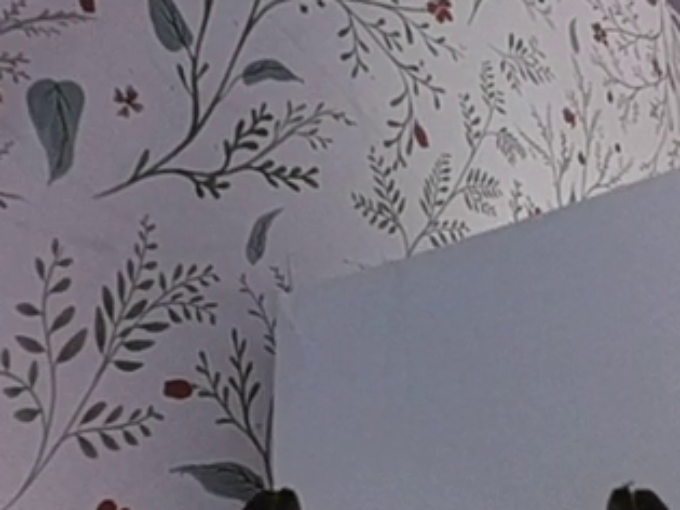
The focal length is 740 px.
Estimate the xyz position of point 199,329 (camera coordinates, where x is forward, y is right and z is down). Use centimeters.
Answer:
(23.0, -4.4, 2.4)

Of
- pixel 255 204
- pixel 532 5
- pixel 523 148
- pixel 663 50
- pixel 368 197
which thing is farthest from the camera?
pixel 663 50

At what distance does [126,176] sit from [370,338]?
91mm

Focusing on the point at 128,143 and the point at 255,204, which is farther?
the point at 255,204

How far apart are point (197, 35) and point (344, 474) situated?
0.158 metres

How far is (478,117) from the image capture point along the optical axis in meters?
0.343

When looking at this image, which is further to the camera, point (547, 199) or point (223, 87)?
point (547, 199)

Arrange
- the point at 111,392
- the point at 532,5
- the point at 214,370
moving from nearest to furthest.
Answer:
the point at 111,392 → the point at 214,370 → the point at 532,5

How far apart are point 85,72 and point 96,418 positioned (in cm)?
10.7

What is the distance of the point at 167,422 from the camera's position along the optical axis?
0.706ft

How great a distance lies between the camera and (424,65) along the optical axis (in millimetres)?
329

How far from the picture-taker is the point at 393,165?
301 millimetres

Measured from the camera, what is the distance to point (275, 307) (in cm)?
24.9

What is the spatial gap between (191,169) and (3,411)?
0.100 meters

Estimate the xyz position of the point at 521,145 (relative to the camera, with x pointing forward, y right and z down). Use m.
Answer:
(0.359, 0.091, -0.054)

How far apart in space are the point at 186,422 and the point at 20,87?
0.370 ft

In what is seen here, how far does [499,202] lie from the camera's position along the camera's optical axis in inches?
13.22

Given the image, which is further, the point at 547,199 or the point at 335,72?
the point at 547,199

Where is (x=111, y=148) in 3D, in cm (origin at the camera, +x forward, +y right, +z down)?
(22.6, -7.3, -3.2)

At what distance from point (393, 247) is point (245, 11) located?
0.108 metres

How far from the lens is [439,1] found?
1.150 feet

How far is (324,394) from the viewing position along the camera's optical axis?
22.7 cm

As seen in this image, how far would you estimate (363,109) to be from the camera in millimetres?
299
